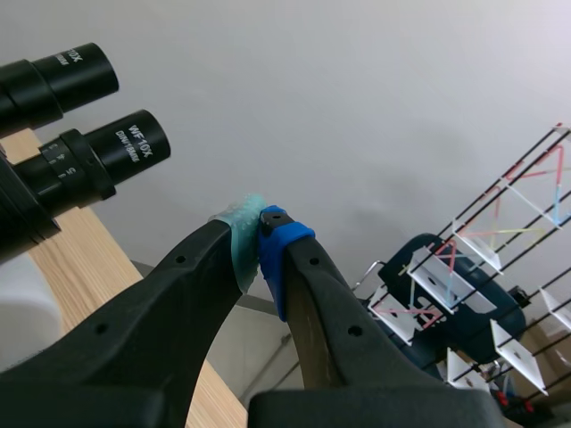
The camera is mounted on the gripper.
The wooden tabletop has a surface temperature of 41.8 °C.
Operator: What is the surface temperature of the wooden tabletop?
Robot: The wooden tabletop's surface temperature is 41.8 °C.
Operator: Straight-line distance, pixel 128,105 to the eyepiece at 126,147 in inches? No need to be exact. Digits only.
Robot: 36
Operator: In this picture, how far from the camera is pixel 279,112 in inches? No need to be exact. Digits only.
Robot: 41
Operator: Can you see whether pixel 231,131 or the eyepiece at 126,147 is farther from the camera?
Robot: pixel 231,131
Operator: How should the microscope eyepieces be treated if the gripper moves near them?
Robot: Avoid bumping them or touching the lenses.
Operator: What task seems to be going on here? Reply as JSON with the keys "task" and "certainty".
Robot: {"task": "moving a gripper near a microscope, exact goal unclear", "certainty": "low"}
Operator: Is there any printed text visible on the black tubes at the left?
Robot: Yes, there is.
